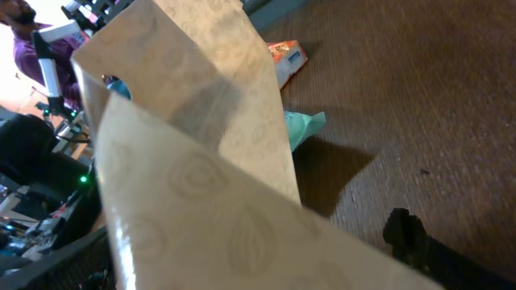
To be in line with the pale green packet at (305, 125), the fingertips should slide 0.029 m right.
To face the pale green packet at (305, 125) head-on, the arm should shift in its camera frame up.
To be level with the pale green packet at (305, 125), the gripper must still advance 0.076 m.
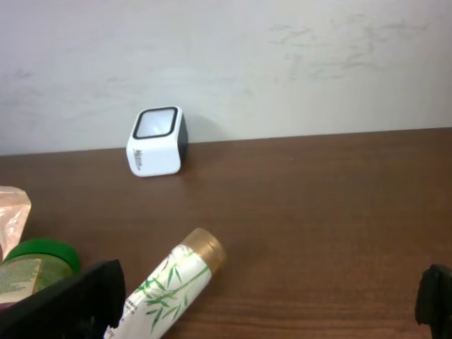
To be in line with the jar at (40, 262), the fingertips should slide 0.209 m left.
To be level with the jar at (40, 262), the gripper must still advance 0.145 m.
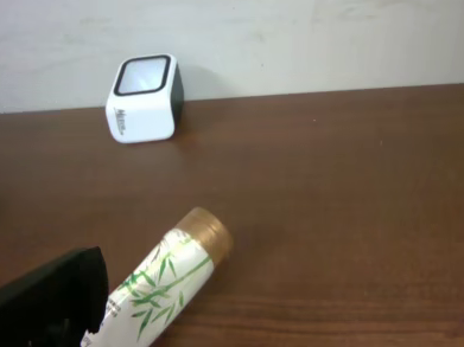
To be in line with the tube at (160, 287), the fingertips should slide 0.087 m left.
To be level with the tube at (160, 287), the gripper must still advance 0.126 m.
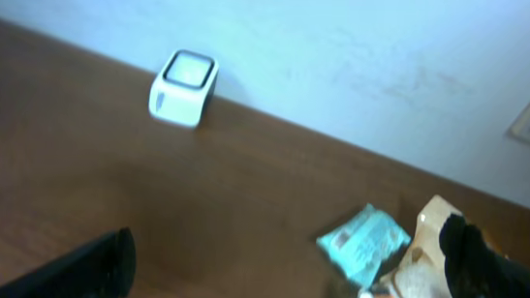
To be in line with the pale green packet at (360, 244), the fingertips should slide 0.099 m right.
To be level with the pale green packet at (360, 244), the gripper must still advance 0.235 m.
